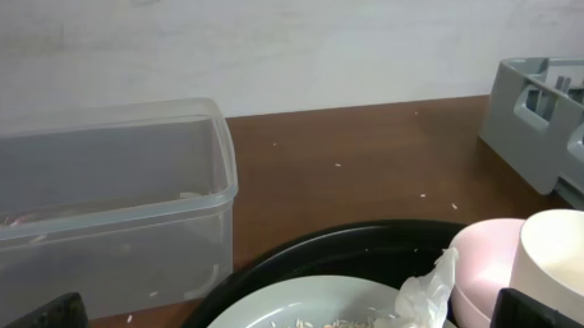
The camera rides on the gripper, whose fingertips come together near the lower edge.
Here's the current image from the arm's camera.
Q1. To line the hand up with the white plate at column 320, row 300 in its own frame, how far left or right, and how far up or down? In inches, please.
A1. Right 0.8 inches, down 5.8 inches.

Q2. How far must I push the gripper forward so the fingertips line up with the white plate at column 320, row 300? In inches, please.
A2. 6.1 inches.

